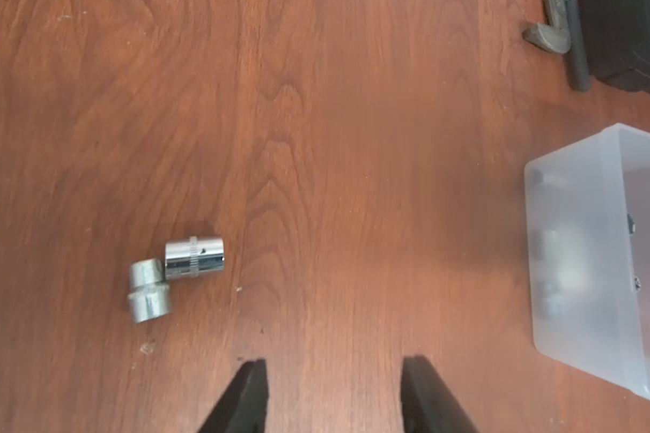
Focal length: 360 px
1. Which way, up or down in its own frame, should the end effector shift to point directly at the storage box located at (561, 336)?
down
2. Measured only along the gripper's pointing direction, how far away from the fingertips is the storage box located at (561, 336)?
9.9cm
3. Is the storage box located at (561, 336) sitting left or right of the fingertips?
right
